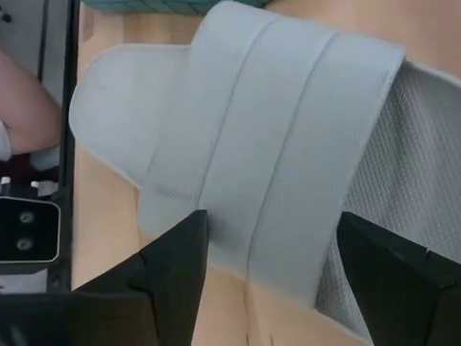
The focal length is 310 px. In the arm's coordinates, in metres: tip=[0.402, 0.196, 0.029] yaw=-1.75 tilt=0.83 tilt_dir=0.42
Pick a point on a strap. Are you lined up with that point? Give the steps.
Strap: at (262, 241)
Where the gripper would land, going straight down: (280, 224)
Error right in the image: about 0.001 m
Error up in the image: about -0.007 m
Image right, in the arm's axes = (cos(yaw), sin(yaw)) = (cos(-1.75), sin(-1.75)) = (-0.178, -0.984)
Image up, in the arm's axes = (-sin(yaw), cos(yaw)) = (0.984, -0.178)
Move = error right * image right + error up * image up = 0.001 * (-0.178, -0.984) + (-0.007) * (0.984, -0.178) = (-0.007, 0.000) m
Goal = tip + move = (0.402, 0.196) + (-0.007, 0.000) = (0.395, 0.196) m
Length of the move = sqrt((-0.007)^2 + 0.000^2) = 0.007 m
Lined up (within 0.02 m)? 0.007 < 0.02, so yes
